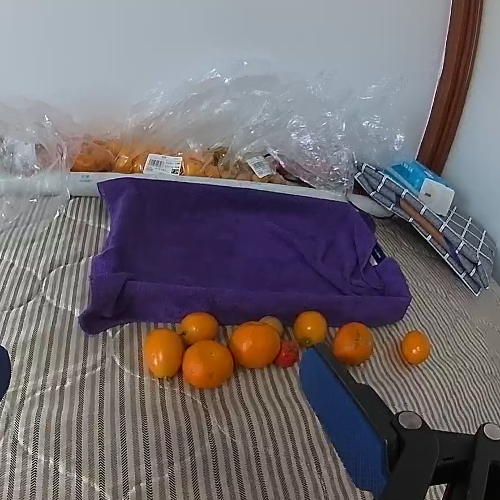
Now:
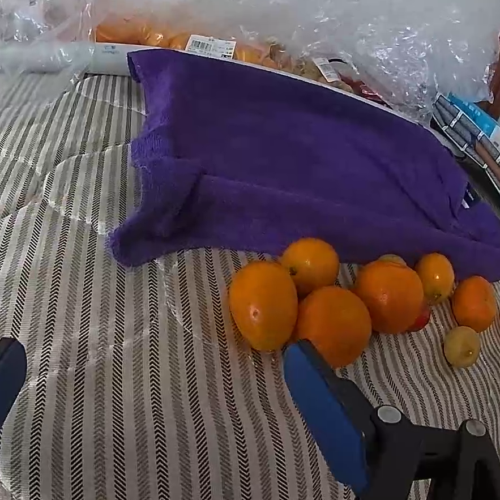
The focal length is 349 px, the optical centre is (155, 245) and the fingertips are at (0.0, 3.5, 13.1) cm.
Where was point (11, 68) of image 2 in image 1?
[15, 197]
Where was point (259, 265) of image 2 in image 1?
[159, 331]
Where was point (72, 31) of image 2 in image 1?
[56, 168]
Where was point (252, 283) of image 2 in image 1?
[154, 340]
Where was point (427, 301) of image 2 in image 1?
[296, 345]
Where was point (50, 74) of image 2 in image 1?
[43, 200]
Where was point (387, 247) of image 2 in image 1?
[270, 311]
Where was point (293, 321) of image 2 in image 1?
[179, 360]
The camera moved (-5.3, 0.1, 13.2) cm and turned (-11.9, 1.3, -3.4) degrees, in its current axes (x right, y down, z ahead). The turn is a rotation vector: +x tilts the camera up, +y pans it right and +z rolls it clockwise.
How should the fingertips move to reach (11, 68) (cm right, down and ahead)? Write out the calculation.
Same point in image 1: (15, 197)
Lens distortion: too large to triangulate
Depth by eye ≈ 24.8 cm
Right of the camera ≈ -12.1 cm
Down from the camera ≈ -14.8 cm
From the fingertips = (right, down, depth) − fingertips = (-12.1, -14.8, 24.8) − (0.0, 3.5, 13.1) = (-12.1, -18.3, 11.7) cm
Is that point where the fingertips would close? no
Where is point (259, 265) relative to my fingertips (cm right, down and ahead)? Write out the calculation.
Same point in image 1: (159, 331)
Lens distortion: small
Corrected for the turn = (159, 331) rotated by (11.9, -1.3, 3.4) degrees = (148, 257)
Parallax in x = 148 − 259 = -111 px
Pixels from centre = 148 − 155 = -7 px
Depth = (focal length × move right − pixels from centre × move ahead) / parallax = (349 × (-5.3) − (-7) × 13.2) / (-111) = (-1849.7 − (-92.4)) / (-111) = -1757.3 / (-111) = 15.8 cm
Right of the camera ≈ 4.9 cm
Down from the camera ≈ 1.0 cm
From the fingertips = (right, down, depth) − fingertips = (4.9, 1.0, 15.8) − (0.0, 3.5, 13.1) = (4.9, -2.5, 2.7) cm
Is that point where the fingertips would close? no
